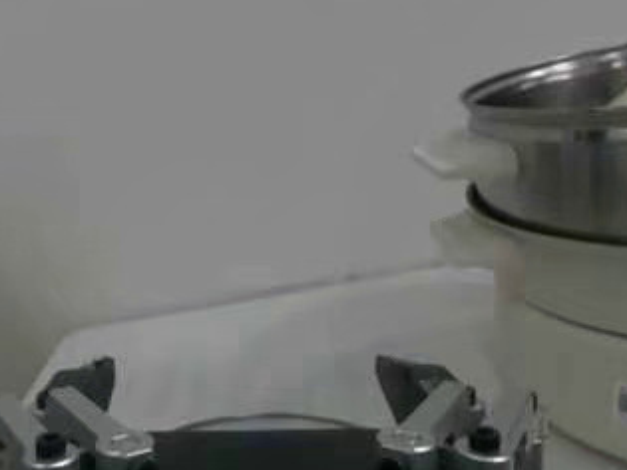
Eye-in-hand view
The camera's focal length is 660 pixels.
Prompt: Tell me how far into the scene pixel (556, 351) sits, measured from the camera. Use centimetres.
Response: 42.6 centimetres.

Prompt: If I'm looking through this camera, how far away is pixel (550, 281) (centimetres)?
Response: 40.9 centimetres.

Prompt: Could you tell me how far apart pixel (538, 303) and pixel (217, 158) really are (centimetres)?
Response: 41.5 centimetres.

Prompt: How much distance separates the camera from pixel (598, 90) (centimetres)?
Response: 56.5 centimetres.

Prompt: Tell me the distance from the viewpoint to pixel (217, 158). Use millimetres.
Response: 737 millimetres.

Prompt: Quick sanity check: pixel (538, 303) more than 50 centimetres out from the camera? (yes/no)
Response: No.

